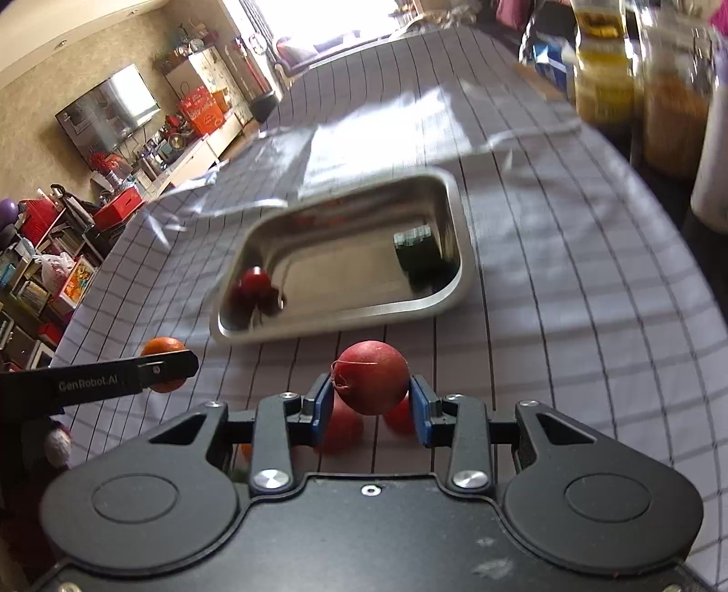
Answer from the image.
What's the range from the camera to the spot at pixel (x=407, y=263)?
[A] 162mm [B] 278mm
B
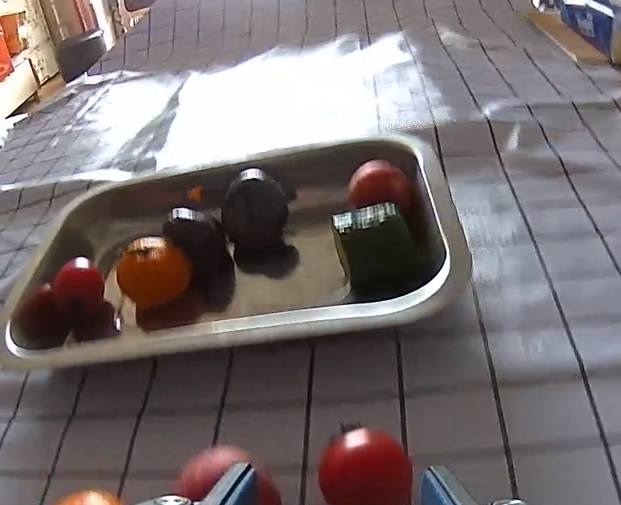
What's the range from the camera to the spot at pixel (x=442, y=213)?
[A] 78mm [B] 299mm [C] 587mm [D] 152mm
B
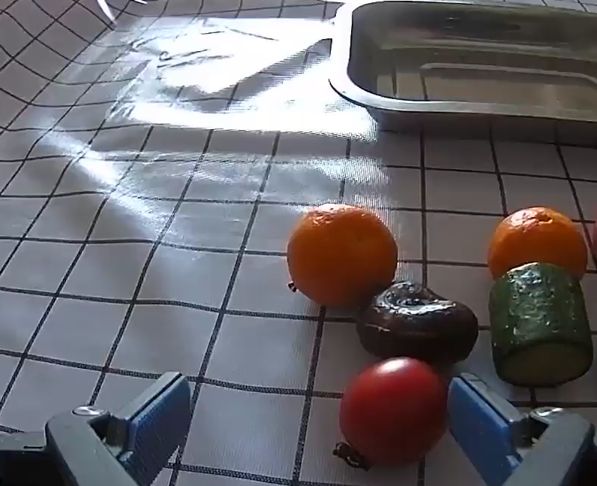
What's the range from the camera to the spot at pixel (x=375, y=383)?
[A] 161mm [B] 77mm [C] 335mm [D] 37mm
A
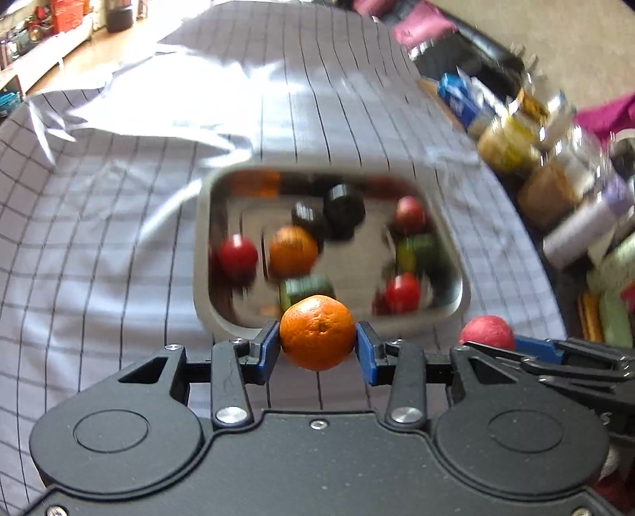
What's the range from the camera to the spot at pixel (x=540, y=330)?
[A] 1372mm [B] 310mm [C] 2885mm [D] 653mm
B
